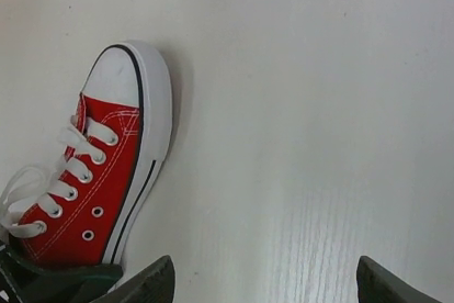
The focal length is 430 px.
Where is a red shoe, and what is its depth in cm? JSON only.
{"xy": [79, 222], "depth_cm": 31.6}
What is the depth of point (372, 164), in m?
0.266
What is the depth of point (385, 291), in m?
0.111
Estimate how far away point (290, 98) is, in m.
0.294
